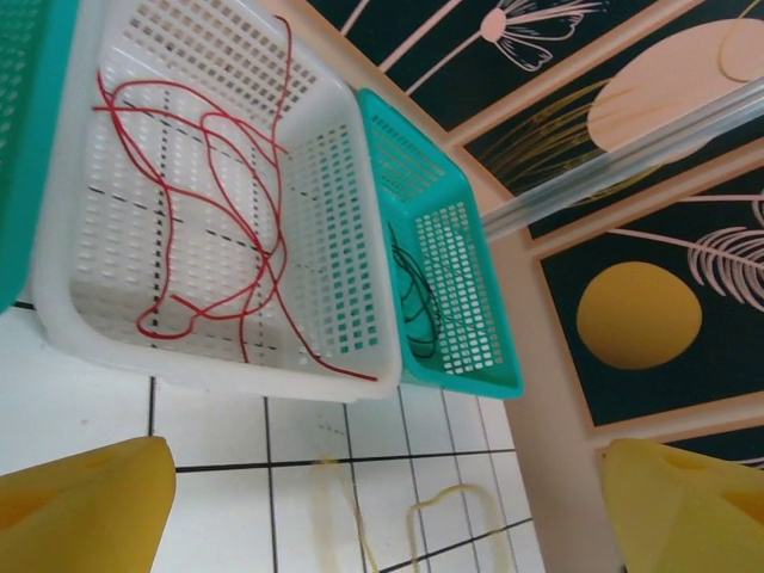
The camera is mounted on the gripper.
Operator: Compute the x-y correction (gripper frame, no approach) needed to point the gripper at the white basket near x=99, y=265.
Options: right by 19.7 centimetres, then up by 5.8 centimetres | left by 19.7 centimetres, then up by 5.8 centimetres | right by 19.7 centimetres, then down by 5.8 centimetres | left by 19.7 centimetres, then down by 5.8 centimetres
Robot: left by 19.7 centimetres, then down by 5.8 centimetres
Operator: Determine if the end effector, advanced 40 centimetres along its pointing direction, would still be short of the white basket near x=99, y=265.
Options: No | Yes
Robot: No
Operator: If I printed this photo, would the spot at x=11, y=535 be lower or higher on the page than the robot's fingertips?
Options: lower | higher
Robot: lower
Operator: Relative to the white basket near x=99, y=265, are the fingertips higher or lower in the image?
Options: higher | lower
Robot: lower
